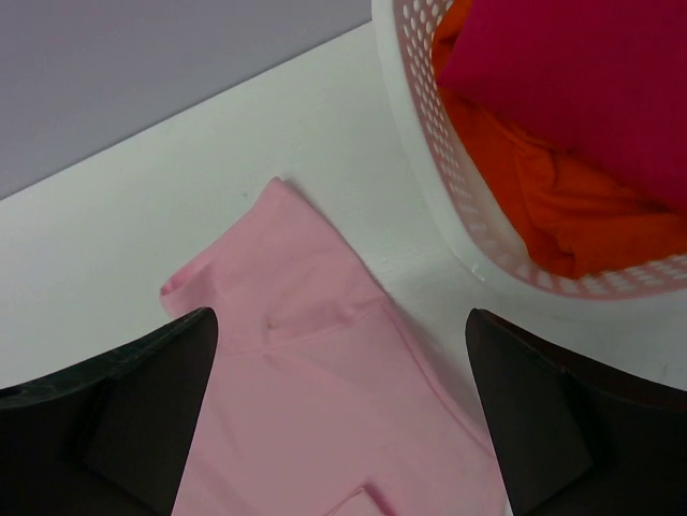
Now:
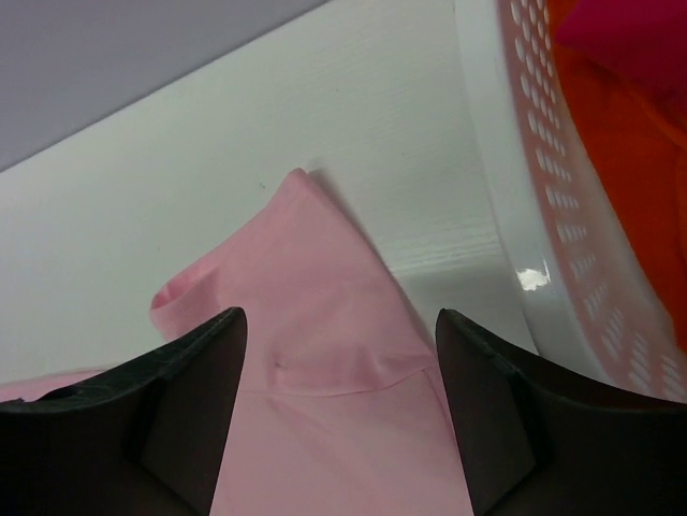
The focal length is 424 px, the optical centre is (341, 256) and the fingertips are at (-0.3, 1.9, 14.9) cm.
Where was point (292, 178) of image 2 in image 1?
[272, 185]
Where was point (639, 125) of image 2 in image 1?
[492, 130]
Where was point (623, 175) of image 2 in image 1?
[487, 161]
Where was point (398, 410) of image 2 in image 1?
[365, 337]
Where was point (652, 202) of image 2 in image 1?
[504, 175]
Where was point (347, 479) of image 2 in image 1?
[333, 398]
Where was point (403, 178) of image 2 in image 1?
[353, 178]
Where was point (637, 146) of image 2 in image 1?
[492, 143]
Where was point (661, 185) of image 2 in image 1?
[508, 164]
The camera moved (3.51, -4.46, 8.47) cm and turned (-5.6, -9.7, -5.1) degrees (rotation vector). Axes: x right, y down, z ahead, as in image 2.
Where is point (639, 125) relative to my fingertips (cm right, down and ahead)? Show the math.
Same point in image 1: (492, 130)
Lens distortion: small, but the parallax is too slight for a reliable depth
Depth by eye ~ 15.6 cm
Right of the camera ~ 11.1 cm
Down from the camera ~ -4.9 cm
Offset = (right, down, depth) - fingertips = (11.1, -4.9, 15.6) - (-0.3, 1.9, 14.9) = (11.4, -6.8, 0.7) cm
Between the fingers? no
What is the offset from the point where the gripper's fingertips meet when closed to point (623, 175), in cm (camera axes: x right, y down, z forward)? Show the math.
Same point in image 1: (487, 161)
Lens distortion: small
Without the rotation = (487, 161) rotated by (5.6, 9.7, 5.1) degrees = (590, 125)
Shift in y = 125 - 175 = -50 px
Pixels from centre = 125 - 256 = -131 px
Depth = (focal length * move down - pixels from centre * move ahead) / shift = (424 * (-4.46) - (-131) * 8.47) / (-50) = (-1891.04 - (-1109.57)) / (-50) = -781.47 / (-50) = 15.6 cm
Right of the camera = (x - centre x) * depth / focal length = (623 - 341) * 15.6 / 424 = 10.4 cm
Down from the camera = (y - centre y) * depth / focal length = (175 - 256) * 15.6 / 424 = -3.0 cm
Offset = (right, down, depth) - fingertips = (10.4, -3.0, 15.6) - (-0.3, 1.9, 14.9) = (10.7, -4.9, 0.7) cm
Between the fingers? no
